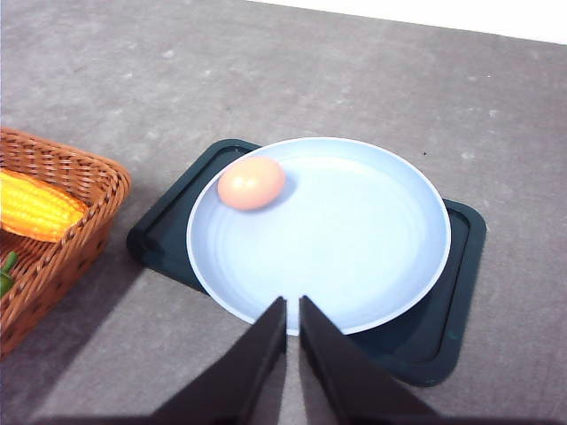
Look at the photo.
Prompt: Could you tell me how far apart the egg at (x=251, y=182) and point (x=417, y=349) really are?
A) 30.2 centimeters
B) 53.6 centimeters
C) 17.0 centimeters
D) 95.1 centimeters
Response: C

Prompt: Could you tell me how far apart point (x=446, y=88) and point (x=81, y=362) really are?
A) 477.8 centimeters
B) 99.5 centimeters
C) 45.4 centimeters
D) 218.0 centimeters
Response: C

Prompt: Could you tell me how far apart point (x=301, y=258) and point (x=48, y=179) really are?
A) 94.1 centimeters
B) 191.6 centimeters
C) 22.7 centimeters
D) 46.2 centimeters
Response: C

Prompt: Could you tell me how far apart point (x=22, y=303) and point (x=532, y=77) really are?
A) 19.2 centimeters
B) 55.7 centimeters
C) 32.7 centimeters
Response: B

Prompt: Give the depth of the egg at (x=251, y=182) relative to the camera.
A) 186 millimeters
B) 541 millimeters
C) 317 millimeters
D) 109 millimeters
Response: C

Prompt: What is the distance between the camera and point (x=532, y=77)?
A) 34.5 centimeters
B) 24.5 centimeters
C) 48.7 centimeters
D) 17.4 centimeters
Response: C

